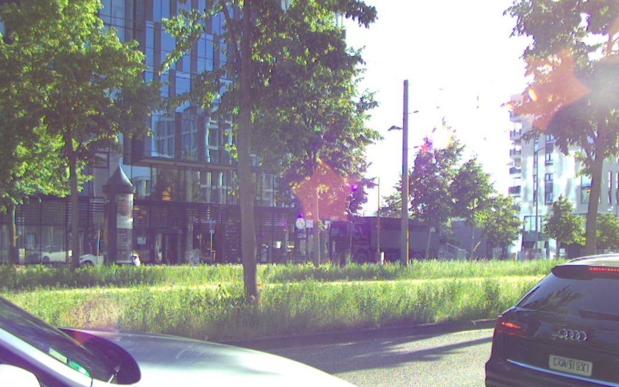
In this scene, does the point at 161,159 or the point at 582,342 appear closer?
the point at 582,342

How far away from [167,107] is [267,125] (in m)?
12.6

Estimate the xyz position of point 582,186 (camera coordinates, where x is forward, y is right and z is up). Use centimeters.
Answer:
(1568, 685, 14)

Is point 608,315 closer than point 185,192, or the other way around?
point 608,315

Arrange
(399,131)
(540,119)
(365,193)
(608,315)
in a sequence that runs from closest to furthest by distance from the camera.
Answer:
(608,315) < (540,119) < (399,131) < (365,193)

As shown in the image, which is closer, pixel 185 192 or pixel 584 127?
pixel 584 127

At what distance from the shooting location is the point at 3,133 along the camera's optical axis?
1673cm

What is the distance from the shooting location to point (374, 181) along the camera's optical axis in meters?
39.2

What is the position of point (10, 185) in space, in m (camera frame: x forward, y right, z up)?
(26.25, -14.30, 0.42)

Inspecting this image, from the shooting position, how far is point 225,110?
8989 millimetres

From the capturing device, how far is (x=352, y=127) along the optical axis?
2382cm

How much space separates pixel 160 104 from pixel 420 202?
131 ft

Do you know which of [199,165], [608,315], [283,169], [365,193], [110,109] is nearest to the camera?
[608,315]

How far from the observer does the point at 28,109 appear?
58.5ft

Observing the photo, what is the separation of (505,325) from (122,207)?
26033mm

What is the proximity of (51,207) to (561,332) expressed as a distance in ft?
141

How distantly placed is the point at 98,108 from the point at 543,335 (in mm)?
16547

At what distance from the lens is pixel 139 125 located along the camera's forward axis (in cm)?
2018

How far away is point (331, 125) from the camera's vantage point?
23.8 metres

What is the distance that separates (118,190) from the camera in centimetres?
2847

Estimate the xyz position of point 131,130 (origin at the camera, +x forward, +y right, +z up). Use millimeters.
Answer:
(20438, -6433, 2194)

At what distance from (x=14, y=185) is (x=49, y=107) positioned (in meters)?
9.04

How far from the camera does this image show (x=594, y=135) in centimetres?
1560
